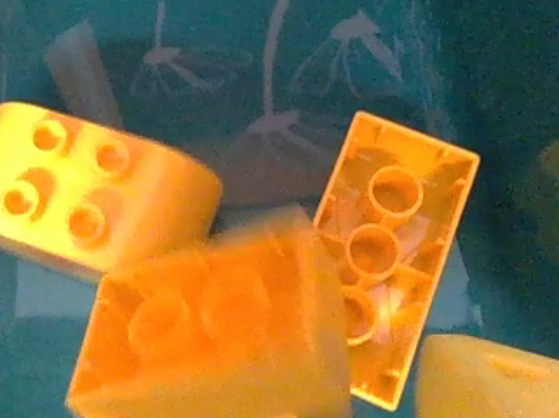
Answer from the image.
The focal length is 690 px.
Prompt: If the photo is rotated 180 degrees, on which side of the orange brick at pixel column 216, row 352 does the rounded orange lego at pixel column 80, row 192 appear, left or right?
(A) right
(B) left
Response: (A) right

Prompt: Scrolling through this picture from its lower end, which of the rounded orange lego at pixel column 80, row 192 or the orange brick at pixel column 216, row 352 do you come across first?
(A) the rounded orange lego
(B) the orange brick
Response: (B) the orange brick

Prompt: After turning the image a quarter turn clockwise, would the rounded orange lego at pixel column 80, row 192 sit above or below the orange brick at pixel column 216, row 352?
(A) above
(B) below
Response: (A) above

